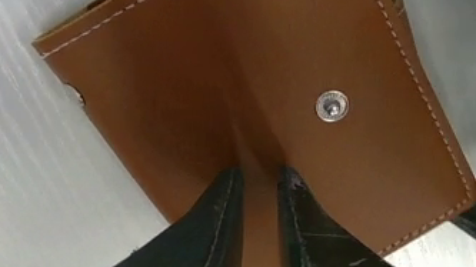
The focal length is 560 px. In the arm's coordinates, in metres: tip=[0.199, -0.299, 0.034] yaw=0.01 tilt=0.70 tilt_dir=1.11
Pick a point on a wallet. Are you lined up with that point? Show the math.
Wallet: at (256, 53)
Where the gripper would land if lowered straight down: (255, 178)
Error right in the image ≈ -0.001 m
Error up in the image ≈ 0.035 m
Image right, in the arm's axes = (cos(yaw), sin(yaw)) = (cos(0.01), sin(0.01)) = (1.000, 0.010)
Image up, in the arm's axes = (-sin(yaw), cos(yaw)) = (-0.010, 1.000)
Move = error right * image right + error up * image up = -0.001 * (1.000, 0.010) + 0.035 * (-0.010, 1.000) = (-0.001, 0.035) m
Target = tip + move = (0.199, -0.299) + (-0.001, 0.035) = (0.198, -0.264) m
Length of the move = sqrt((-0.001)^2 + 0.035^2) = 0.035 m
Lined up (within 0.02 m)? 0.035 >= 0.02, so no
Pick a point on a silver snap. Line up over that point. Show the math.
Silver snap: at (332, 106)
Where the gripper would land if lowered straight down: (255, 178)
Error right in the image ≈ 0.019 m
Error up in the image ≈ 0.020 m
Image right, in the arm's axes = (cos(yaw), sin(yaw)) = (cos(0.01), sin(0.01)) = (1.000, 0.010)
Image up, in the arm's axes = (-sin(yaw), cos(yaw)) = (-0.010, 1.000)
Move = error right * image right + error up * image up = 0.019 * (1.000, 0.010) + 0.020 * (-0.010, 1.000) = (0.019, 0.020) m
Target = tip + move = (0.199, -0.299) + (0.019, 0.020) = (0.218, -0.279) m
Length of the move = sqrt(0.019^2 + 0.020^2) = 0.028 m
Already lined up (within 0.02 m)? 0.028 >= 0.02, so no
